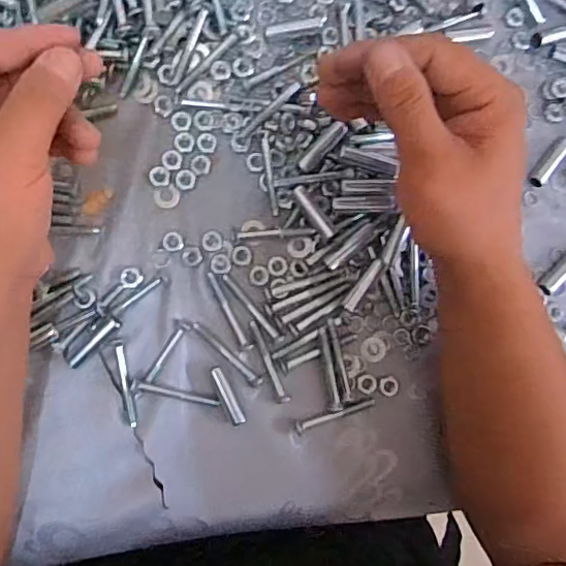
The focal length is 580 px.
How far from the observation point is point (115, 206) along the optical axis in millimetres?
366

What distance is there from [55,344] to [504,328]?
0.856 feet

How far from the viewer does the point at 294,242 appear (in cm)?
38.3

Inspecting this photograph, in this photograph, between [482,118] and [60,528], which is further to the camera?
[60,528]

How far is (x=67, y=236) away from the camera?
35.9cm

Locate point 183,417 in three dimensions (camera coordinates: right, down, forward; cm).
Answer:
(-6.3, 8.5, 36.5)

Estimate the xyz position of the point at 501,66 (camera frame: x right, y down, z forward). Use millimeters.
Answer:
(157, -155, 412)

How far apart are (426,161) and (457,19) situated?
0.192 m

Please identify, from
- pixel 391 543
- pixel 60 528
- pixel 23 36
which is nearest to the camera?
pixel 23 36

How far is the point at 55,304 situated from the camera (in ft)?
1.154

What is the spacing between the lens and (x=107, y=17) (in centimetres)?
35.1

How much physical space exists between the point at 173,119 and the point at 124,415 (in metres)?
0.191

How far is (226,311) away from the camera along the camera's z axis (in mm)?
372

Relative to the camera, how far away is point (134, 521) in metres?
0.360

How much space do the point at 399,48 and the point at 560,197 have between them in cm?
21.5

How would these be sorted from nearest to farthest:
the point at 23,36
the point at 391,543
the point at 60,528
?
the point at 23,36 < the point at 60,528 < the point at 391,543

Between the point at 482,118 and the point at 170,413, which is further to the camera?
the point at 170,413

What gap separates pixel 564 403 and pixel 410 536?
15.1cm

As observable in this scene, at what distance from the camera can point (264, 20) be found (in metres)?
0.387

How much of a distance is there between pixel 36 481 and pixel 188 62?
27.9 centimetres

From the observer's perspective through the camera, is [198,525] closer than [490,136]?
No

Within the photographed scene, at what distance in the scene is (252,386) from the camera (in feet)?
1.234

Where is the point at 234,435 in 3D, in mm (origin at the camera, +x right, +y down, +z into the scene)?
(-31, 99, 372)
